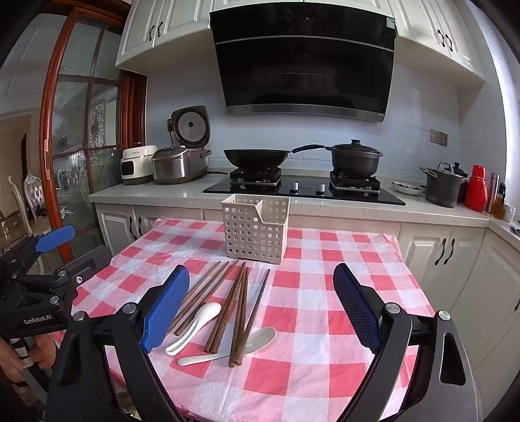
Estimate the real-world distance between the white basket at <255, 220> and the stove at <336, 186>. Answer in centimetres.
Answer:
roughly 50.8 cm
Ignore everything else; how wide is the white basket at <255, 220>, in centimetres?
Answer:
roughly 14.7 cm
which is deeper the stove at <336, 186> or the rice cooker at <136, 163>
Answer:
the rice cooker
